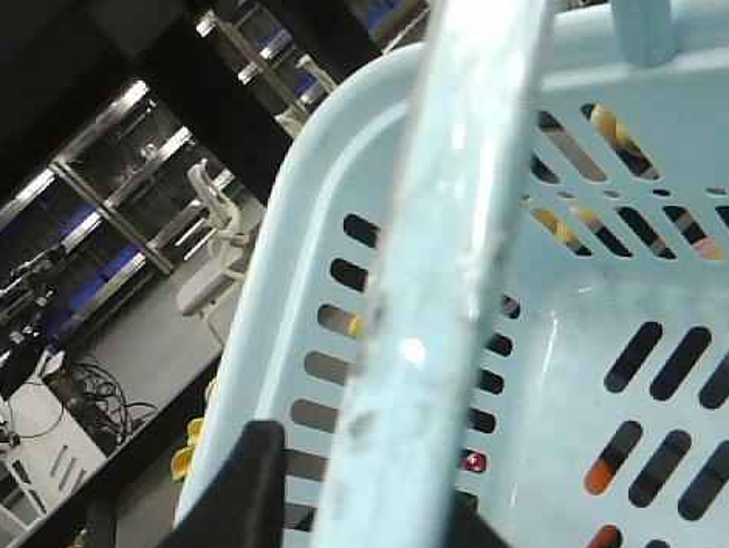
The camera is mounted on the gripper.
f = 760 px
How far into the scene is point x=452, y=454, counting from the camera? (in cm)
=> 8.0 cm
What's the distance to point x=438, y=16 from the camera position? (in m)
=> 0.098 m
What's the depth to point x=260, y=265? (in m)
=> 0.260 m
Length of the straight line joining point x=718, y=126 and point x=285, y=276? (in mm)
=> 137 mm
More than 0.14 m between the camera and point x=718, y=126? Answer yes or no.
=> yes
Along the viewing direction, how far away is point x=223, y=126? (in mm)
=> 679 mm
